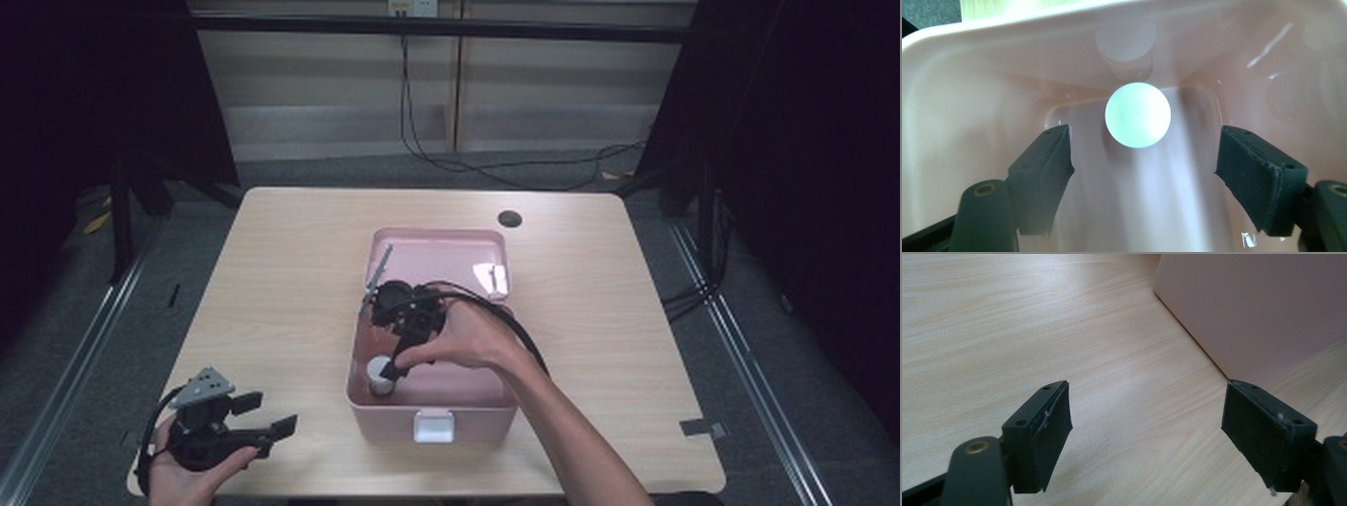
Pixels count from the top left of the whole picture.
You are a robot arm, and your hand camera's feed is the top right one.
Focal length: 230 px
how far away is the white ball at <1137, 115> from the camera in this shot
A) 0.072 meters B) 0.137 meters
B
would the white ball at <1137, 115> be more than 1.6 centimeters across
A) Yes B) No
A
